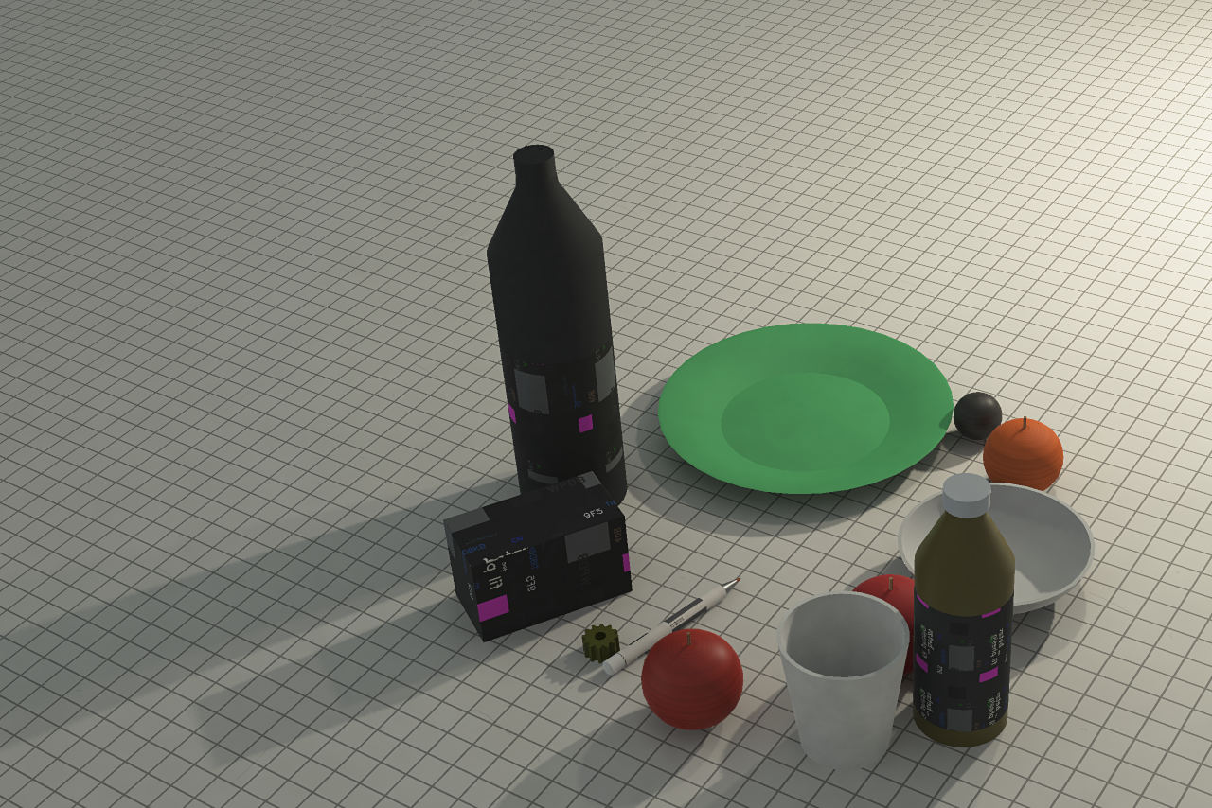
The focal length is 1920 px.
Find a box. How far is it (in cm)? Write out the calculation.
Location: (539, 555)
Edge pixels: (454, 584), (625, 527)
Apparent size = sqrt((625 - 454)^2 + (584 - 527)^2) = 180 px
Actual size: about 13.6 cm
Depth = focal length * actual size / apparent size = 1920 * 13.6 / 180 = 145.1 cm
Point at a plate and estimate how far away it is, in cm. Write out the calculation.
Location: (805, 408)
Edge pixels: (658, 408), (953, 408)
Apparent size = 953 - 658 = 295 px
Actual size: about 24.5 cm
Depth = focal length * actual size / apparent size = 1920 * 24.5 / 295 = 159.5 cm
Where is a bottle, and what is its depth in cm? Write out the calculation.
Location: (555, 333)
Edge pixels: (498, 333), (610, 321)
Apparent size = sqrt((610 - 498)^2 + (333 - 321)^2) = 113 px
Actual size: about 8.6 cm
Depth = focal length * actual size / apparent size = 1920 * 8.6 / 113 = 146.1 cm
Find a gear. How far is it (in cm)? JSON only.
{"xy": [600, 642], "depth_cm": 139.8}
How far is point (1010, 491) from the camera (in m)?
1.475
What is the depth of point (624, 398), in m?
1.675
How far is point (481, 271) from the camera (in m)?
1.873
